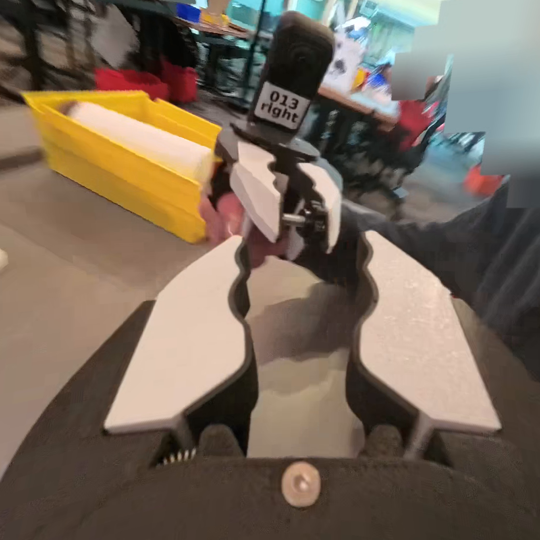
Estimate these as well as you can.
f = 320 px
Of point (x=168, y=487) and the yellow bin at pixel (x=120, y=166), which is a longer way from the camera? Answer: the yellow bin at pixel (x=120, y=166)
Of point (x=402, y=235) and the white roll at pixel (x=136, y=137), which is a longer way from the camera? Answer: the white roll at pixel (x=136, y=137)
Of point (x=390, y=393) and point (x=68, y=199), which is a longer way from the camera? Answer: point (x=68, y=199)
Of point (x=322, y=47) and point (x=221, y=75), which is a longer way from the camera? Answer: point (x=221, y=75)
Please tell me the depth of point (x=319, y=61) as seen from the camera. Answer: about 230 mm
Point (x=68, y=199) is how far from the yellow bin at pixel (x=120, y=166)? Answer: about 97 mm
